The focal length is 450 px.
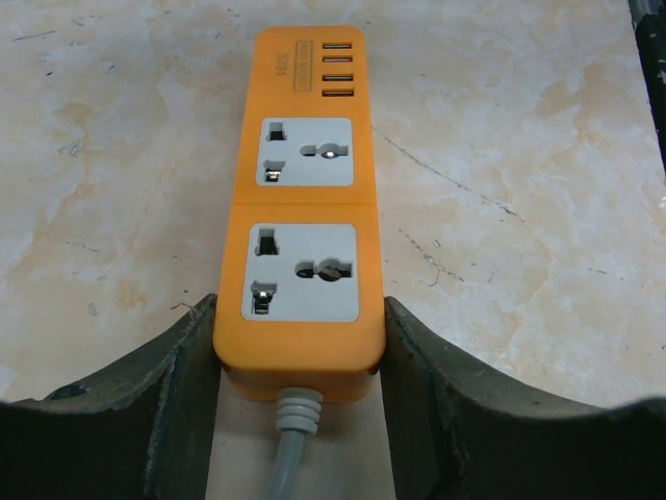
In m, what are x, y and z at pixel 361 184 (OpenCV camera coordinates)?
(0.009, -0.022, 0.153)

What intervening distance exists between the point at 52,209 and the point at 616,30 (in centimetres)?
29.9

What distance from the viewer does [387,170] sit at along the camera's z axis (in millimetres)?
202

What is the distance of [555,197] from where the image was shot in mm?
195

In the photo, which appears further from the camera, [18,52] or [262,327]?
[18,52]

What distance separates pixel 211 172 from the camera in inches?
7.88

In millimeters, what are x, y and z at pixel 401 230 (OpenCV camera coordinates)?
(27, -8, 186)

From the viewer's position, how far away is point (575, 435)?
4.7cm

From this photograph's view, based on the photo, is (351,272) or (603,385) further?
(603,385)

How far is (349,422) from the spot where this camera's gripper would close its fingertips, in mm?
41

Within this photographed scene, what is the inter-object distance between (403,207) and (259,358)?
3.92 inches

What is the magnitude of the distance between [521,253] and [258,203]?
0.11 meters

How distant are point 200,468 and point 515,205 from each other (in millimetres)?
156

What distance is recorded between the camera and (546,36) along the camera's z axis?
9.73 inches

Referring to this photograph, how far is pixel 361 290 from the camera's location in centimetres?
13.2

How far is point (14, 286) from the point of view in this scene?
6.75 inches

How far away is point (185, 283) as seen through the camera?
0.17m

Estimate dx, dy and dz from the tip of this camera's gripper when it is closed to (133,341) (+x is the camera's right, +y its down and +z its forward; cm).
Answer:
(-6.3, 1.5, 1.3)

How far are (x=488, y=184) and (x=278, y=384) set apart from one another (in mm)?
127

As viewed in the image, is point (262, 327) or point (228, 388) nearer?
point (262, 327)

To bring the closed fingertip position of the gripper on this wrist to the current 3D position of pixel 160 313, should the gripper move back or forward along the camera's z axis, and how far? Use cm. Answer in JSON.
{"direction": "forward", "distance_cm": 1.9}

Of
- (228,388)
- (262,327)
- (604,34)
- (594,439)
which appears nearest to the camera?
(594,439)

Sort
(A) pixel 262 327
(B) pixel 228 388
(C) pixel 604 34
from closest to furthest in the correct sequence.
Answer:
(A) pixel 262 327, (B) pixel 228 388, (C) pixel 604 34

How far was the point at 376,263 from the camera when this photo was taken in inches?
5.39

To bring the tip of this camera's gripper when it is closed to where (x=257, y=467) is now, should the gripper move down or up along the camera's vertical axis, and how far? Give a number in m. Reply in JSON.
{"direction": "down", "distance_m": 0.050}

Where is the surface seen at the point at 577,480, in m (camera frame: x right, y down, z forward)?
(0.026, 0.025, 0.050)
